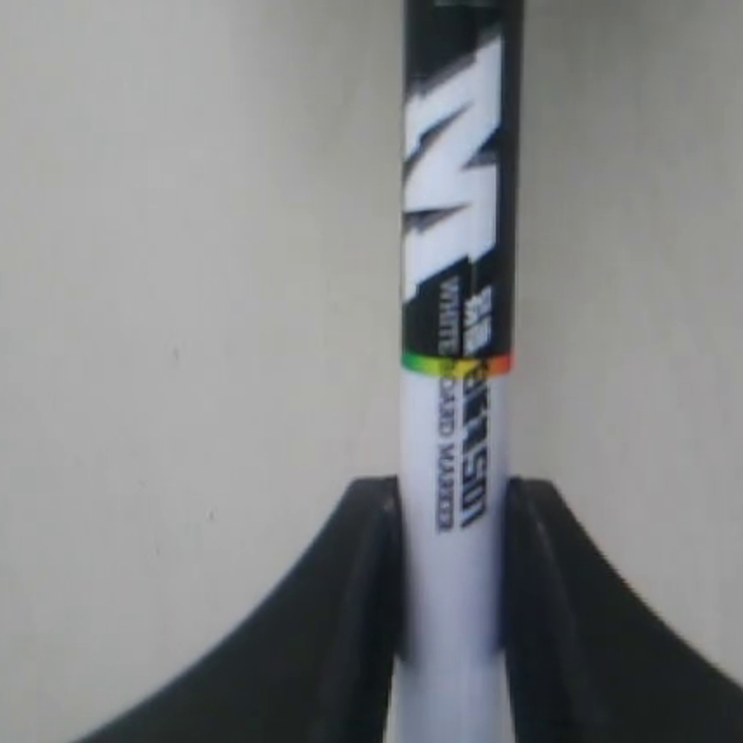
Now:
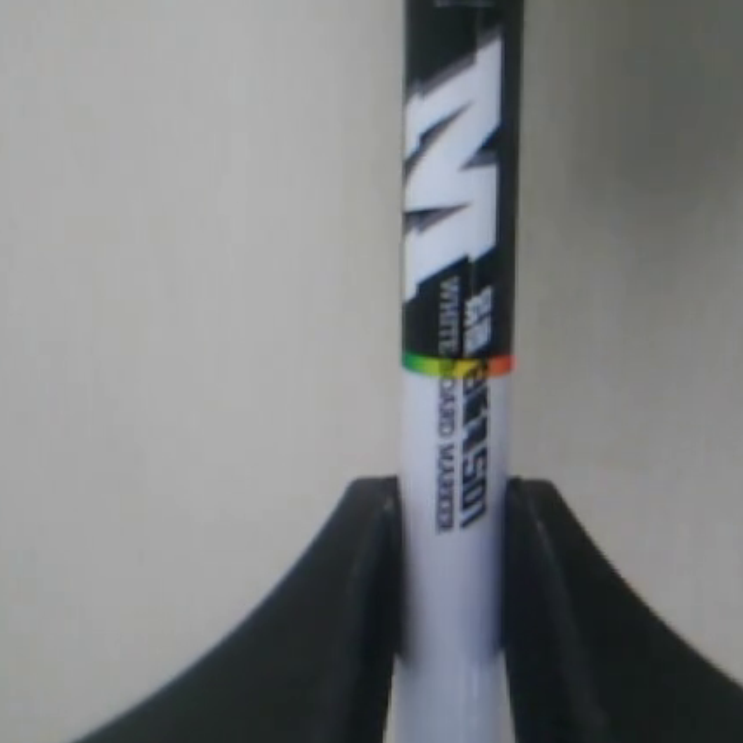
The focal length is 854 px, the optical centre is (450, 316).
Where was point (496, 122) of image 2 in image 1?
moved
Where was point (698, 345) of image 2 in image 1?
out of view
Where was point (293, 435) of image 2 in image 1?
[225, 107]
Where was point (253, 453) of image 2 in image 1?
[186, 141]
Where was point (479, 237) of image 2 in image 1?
moved
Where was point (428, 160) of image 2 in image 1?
moved
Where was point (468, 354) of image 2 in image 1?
moved
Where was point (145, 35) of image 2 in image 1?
out of view
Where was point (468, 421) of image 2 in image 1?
moved
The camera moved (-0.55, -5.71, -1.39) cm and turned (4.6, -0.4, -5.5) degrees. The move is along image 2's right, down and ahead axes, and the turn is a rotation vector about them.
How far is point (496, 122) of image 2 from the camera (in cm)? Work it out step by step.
In image 1: it moved, so can't triangulate
Estimated depth ≈ 9.6 cm
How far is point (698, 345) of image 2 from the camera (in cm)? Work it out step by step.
In image 1: out of view, so can't triangulate
Estimated depth ≈ 14.0 cm
